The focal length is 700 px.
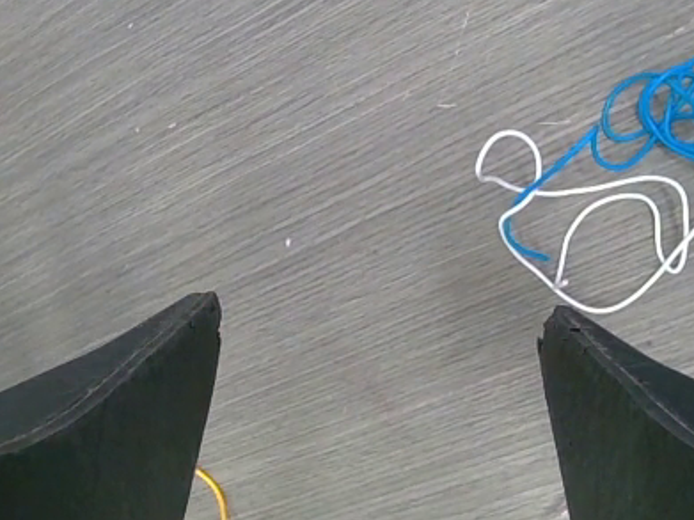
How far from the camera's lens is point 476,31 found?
294 mm

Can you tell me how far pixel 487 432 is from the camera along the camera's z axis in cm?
28.3

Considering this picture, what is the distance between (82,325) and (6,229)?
0.076 m

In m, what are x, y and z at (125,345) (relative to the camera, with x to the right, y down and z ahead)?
(-0.036, 0.014, 0.117)

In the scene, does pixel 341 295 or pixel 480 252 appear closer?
pixel 480 252

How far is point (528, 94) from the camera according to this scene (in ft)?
0.931

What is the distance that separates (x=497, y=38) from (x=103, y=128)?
0.210 meters

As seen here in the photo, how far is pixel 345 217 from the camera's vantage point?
12.33 inches

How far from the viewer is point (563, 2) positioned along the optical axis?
0.919 feet

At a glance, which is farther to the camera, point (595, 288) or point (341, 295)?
point (341, 295)

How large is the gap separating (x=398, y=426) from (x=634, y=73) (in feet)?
0.573

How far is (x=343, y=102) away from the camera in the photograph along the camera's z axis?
31.7 cm

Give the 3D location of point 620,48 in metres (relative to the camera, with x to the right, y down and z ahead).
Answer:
(0.110, -0.085, 0.270)

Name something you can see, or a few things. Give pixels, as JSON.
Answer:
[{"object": "blue cable", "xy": [689, 103]}, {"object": "white cable", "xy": [602, 306]}]

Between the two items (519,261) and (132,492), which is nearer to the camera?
(132,492)

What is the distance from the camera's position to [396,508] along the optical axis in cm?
29.6

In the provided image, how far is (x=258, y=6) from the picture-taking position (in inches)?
13.32

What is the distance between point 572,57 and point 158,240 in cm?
21.4
